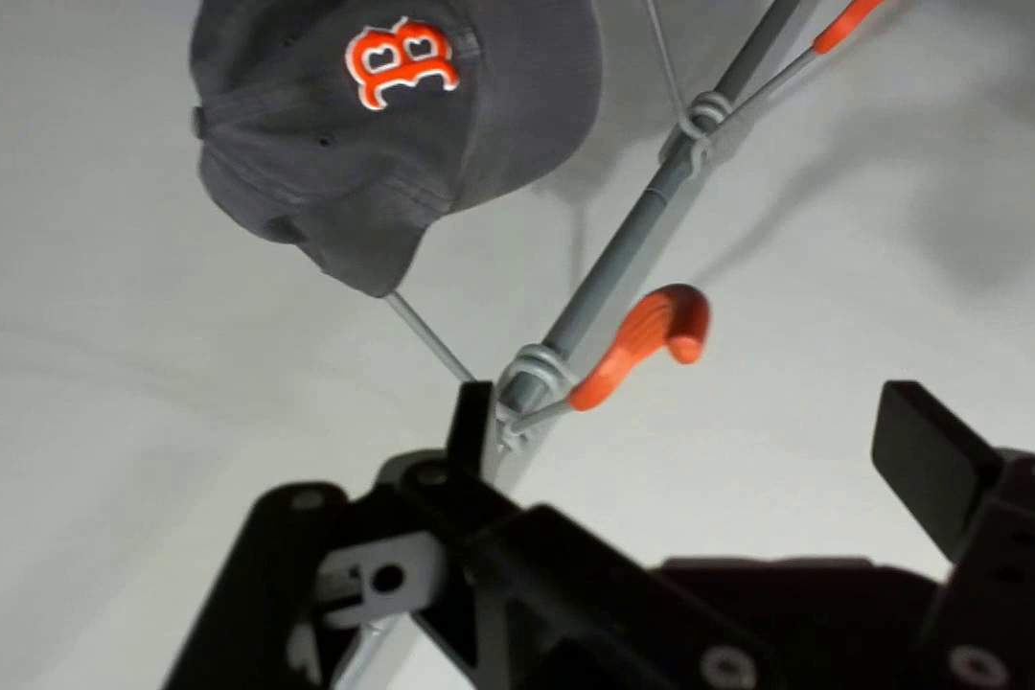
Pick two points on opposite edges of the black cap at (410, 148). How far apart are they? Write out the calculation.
True span ≈ 19.3 cm
Edge pixels: (202, 148), (577, 148)
Span in the image = 577 - 202 = 375 px
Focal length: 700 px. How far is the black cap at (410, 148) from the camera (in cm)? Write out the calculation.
Distance = focal length · true span / span in the image = 700 · 19.3 / 375 = 36.0 cm
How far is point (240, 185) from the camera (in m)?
0.32
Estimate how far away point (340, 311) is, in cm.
75.2
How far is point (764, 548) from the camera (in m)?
0.69
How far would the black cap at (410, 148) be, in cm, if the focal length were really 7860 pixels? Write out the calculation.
Distance = focal length · true span / span in the image = 7860 · 19.3 / 375 = 404.5 cm
